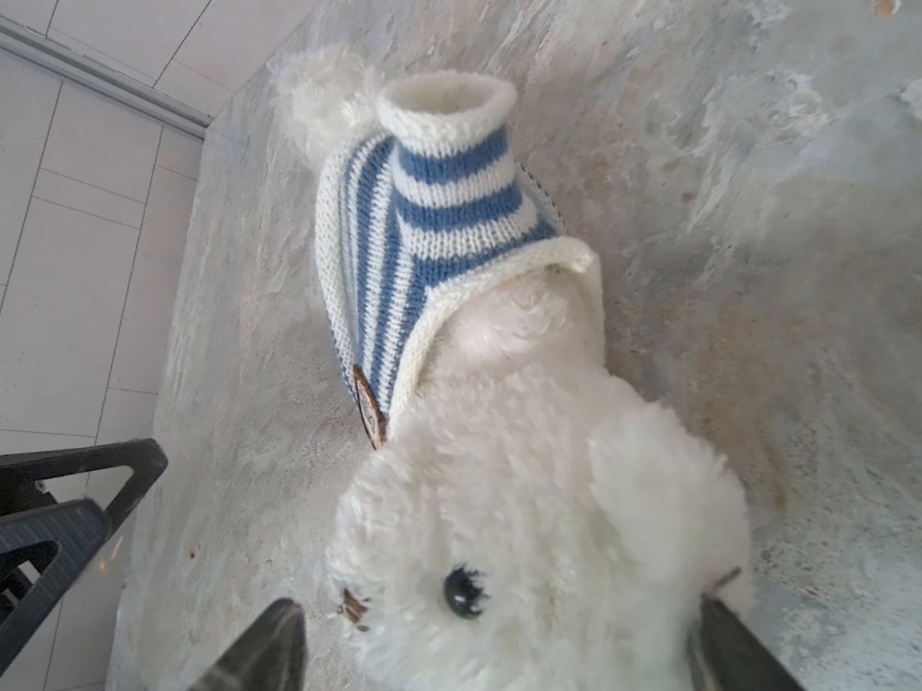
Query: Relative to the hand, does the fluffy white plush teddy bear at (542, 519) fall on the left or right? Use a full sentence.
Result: The lateral correction needed for the fluffy white plush teddy bear at (542, 519) is to the right.
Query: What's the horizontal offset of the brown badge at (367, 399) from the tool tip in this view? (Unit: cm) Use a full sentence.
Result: Relative to the jaws, the side-to-side position of the brown badge at (367, 399) is 3.9 cm left.
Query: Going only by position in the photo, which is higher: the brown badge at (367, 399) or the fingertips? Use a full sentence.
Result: The brown badge at (367, 399) is higher in the photo.
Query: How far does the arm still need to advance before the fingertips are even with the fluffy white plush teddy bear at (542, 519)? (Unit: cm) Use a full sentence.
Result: The forward distance from the fingertips along the gripper's pointing direction to the fluffy white plush teddy bear at (542, 519) is 2.2 cm.
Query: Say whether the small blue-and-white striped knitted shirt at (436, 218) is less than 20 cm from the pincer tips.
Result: Yep
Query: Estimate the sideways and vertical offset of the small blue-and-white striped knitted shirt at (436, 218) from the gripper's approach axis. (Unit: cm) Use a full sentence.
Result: To center the small blue-and-white striped knitted shirt at (436, 218) on the tool axis, the gripper moves 1.3 cm left and 4.3 cm up.
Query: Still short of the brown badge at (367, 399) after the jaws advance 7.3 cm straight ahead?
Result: Yep
